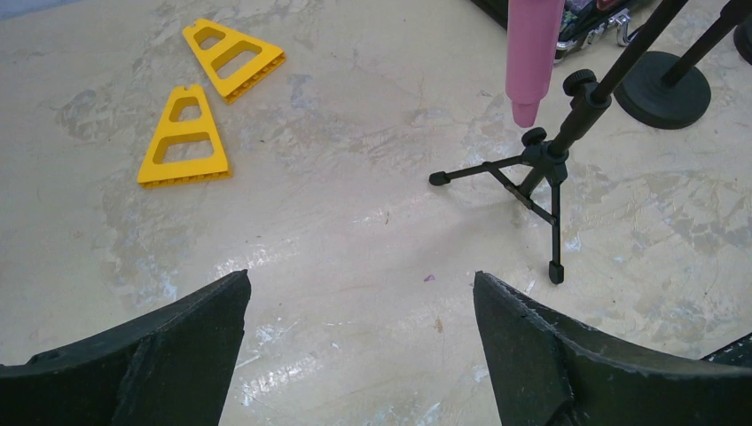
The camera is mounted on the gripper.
How far is it from the fingertips to the tripod at (544, 155), in inches? Round it. Leave out the unit.
9
How much does the wrist need to advance for the fingertips to be even with the pink shaft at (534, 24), in inches? Round it. Leave out the unit.
7
Which way is the pink shaft from the fingertips, left or right, and how far, in inches? Round it. Leave out the unit. Count right as positive.
4
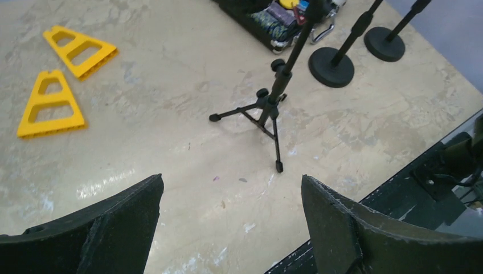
How far is it from the fingertips to the tripod, in inches? Round it. Leave out the unit.
7
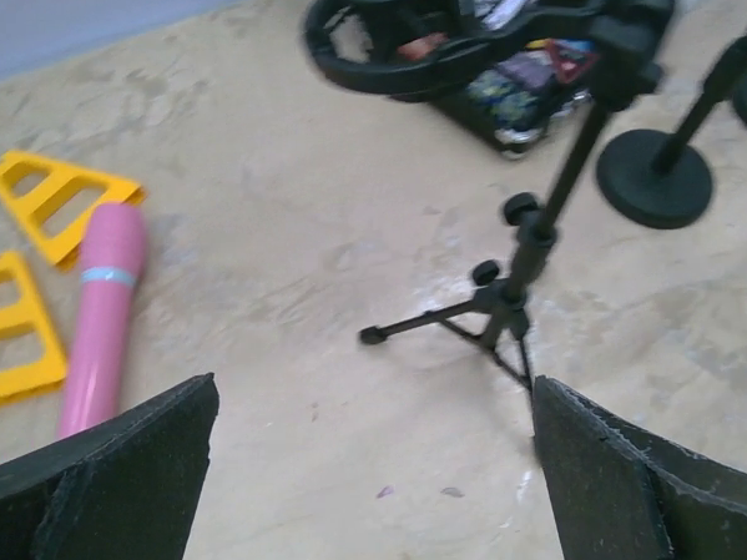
How far is it from the fingertips to the pink microphone, in inches? Round it. Leave out the unit.
13
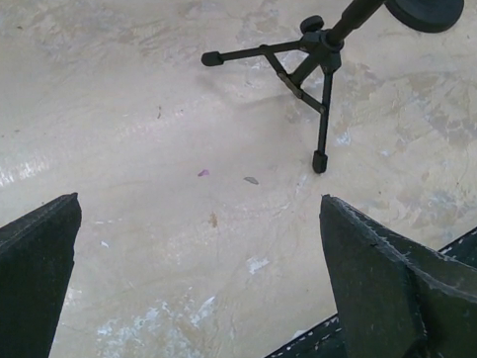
How far is it from the fingertips to the tripod at (319, 43), in inches? Round it. Leave out the unit.
10
